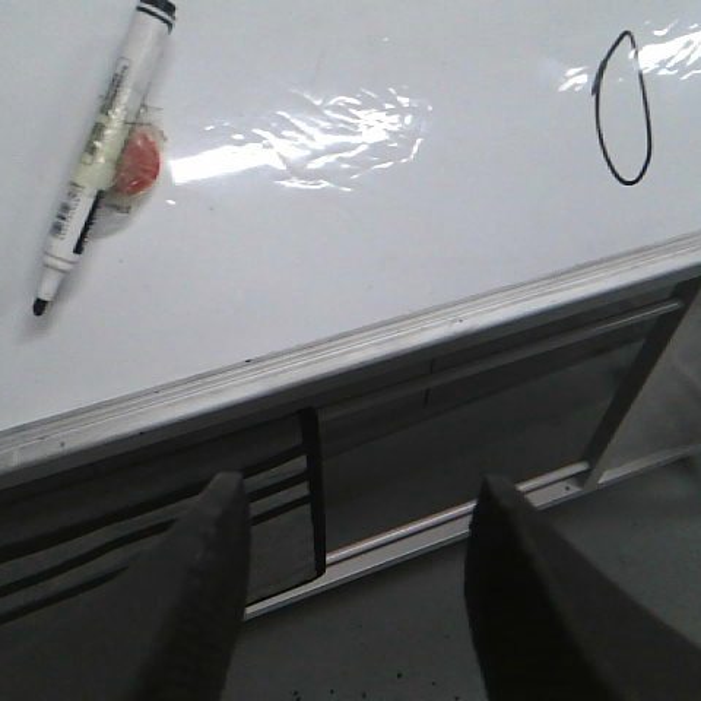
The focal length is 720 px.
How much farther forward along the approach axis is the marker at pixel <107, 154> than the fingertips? 195 mm
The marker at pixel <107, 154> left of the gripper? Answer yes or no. yes
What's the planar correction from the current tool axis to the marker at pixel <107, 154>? left by 98 mm, up by 34 mm
